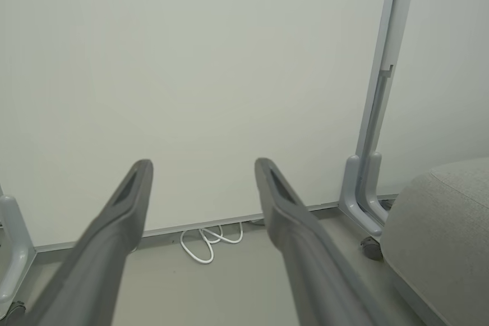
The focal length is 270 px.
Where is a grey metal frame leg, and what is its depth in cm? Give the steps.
Location: (9, 213)
Edges: (7, 312), (18, 206)
Size in pixels = sqrt((18 - 7)^2 + (312 - 206)^2) = 107 px
Real size: about 24.3 cm
Depth = focal length * real size / size in pixels = 270 * 24.3 / 107 = 61.3 cm
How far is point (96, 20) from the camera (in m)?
0.568
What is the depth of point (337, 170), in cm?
84.9
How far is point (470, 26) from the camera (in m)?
0.740
